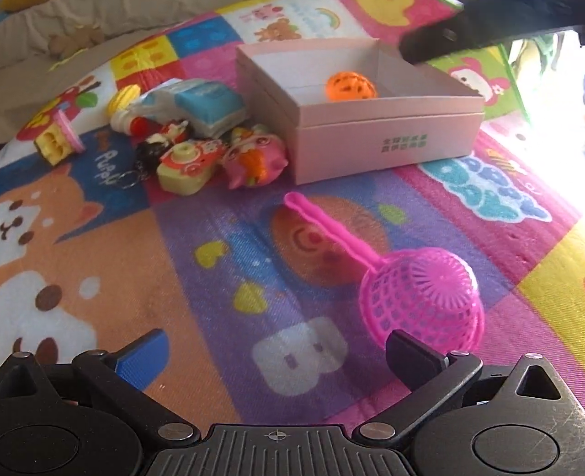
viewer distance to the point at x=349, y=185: 27.4 centimetres
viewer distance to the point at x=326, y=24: 48.3 centimetres
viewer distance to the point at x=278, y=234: 23.6 centimetres
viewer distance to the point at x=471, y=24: 11.3 centimetres
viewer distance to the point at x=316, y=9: 49.0 centimetres
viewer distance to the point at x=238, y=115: 30.9 centimetres
